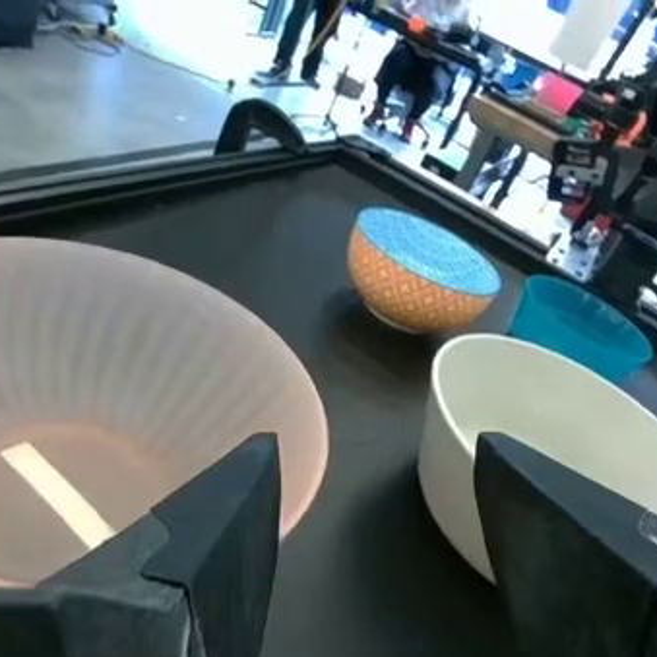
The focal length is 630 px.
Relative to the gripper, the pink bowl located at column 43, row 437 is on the left.
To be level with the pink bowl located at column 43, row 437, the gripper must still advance 5.7 in.
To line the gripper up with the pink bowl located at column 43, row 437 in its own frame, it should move 5.1 in to the left and 2.7 in down.
